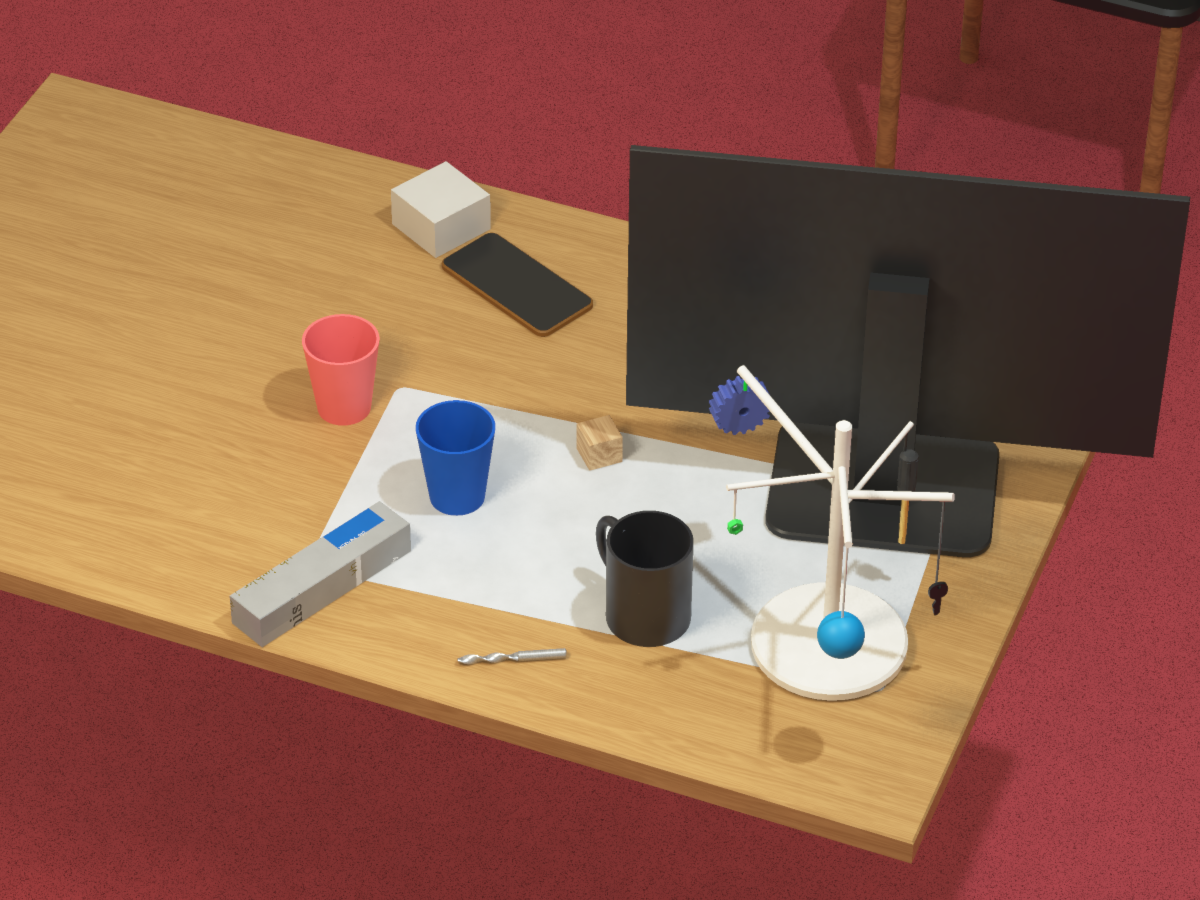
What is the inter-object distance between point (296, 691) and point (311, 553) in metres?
1.09

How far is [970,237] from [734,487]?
33.6 cm

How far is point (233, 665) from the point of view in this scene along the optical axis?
4.69 metres

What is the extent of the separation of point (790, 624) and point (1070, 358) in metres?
0.36

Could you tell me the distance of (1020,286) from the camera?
350.8cm

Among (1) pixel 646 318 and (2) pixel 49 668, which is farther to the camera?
(2) pixel 49 668

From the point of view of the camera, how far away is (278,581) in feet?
11.67

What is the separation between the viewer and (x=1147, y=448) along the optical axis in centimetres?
362.0

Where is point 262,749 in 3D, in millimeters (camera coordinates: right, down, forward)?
(-410, 364, 4585)

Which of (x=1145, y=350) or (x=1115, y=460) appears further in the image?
(x=1115, y=460)

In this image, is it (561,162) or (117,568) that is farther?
(561,162)

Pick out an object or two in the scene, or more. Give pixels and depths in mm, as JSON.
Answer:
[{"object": "phone", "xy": [517, 284], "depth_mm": 3925}, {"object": "cup", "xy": [456, 454], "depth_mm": 3609}]

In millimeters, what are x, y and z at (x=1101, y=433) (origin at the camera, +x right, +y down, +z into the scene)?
(480, -16, 3616)

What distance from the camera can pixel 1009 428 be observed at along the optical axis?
3628 mm

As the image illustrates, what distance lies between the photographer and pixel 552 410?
12.447 ft

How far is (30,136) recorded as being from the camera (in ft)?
13.50

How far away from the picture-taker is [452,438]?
368.8 centimetres

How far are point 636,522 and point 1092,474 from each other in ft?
5.04
